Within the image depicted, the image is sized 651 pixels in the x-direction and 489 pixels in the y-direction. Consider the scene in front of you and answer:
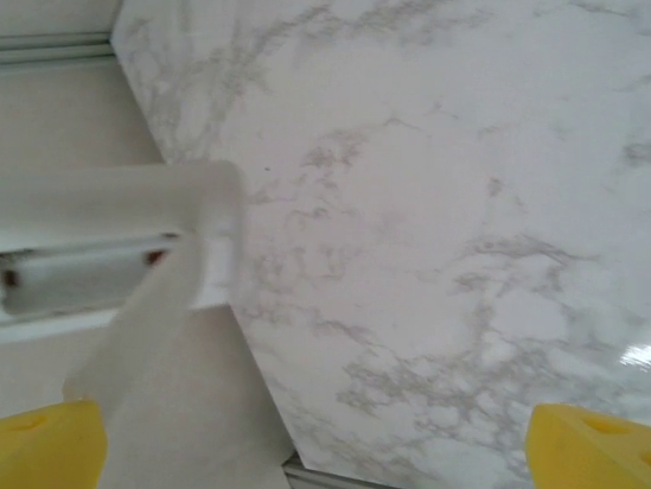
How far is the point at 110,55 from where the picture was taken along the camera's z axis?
73.6cm

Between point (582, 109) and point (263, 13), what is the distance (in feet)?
0.975

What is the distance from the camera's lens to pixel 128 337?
10.1cm

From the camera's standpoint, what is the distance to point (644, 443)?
0.240 ft

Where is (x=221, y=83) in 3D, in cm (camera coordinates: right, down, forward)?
(-11.8, -18.1, 52.2)

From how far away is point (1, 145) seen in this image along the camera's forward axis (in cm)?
62.0

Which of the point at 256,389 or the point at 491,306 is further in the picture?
the point at 256,389

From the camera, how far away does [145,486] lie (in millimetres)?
613

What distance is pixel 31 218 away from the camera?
0.359 feet

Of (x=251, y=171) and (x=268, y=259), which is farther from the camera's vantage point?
(x=268, y=259)

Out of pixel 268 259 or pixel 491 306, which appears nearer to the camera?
pixel 491 306

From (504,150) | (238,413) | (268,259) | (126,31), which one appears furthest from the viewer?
(238,413)

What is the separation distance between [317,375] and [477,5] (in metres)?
0.434

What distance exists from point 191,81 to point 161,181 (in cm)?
49.0

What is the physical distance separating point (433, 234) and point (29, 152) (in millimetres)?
577

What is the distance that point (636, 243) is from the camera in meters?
0.276

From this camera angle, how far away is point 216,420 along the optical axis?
0.692 metres

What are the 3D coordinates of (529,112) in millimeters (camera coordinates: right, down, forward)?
(128, -83, 294)

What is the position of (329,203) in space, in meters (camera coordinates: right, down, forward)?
(0.003, -0.040, 0.458)

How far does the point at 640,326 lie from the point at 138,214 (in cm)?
30.1

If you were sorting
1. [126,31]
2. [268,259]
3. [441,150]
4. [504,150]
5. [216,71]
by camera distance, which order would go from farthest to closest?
[126,31] > [268,259] > [216,71] > [441,150] > [504,150]

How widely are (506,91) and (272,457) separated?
2.112 ft

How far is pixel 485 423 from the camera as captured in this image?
405mm
